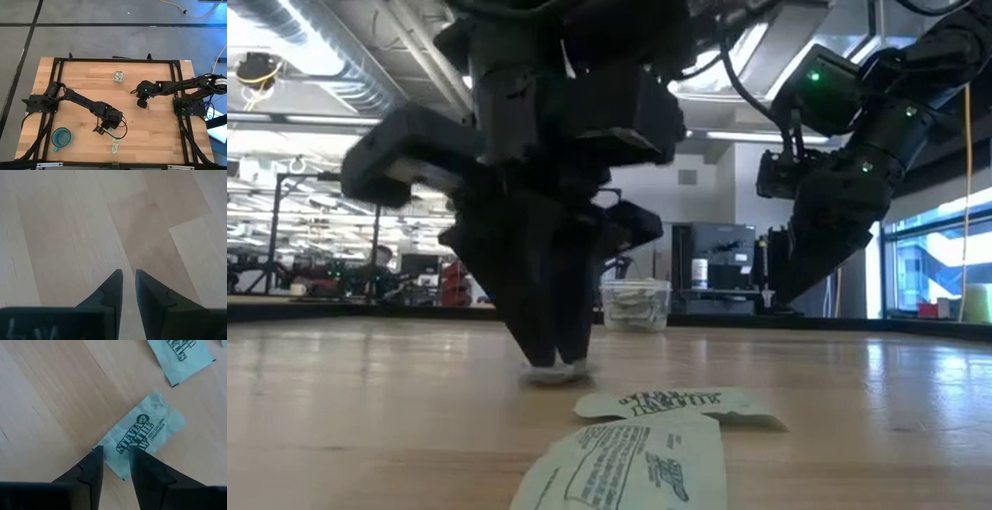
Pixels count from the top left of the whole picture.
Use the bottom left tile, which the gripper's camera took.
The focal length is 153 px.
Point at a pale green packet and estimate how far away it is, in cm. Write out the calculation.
Position in the image: (146, 429)
Endpoints: (108, 465), (170, 406)
Size in the image = √((170 − 108)² + (465 − 406)²) = 86 px
Real size ≈ 6.3 cm
Depth = focal length × real size ÷ size in the image = 153 × 6.3 ÷ 86 = 11.2 cm
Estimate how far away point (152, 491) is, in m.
0.066
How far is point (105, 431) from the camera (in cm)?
11.1
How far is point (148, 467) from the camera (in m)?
0.071
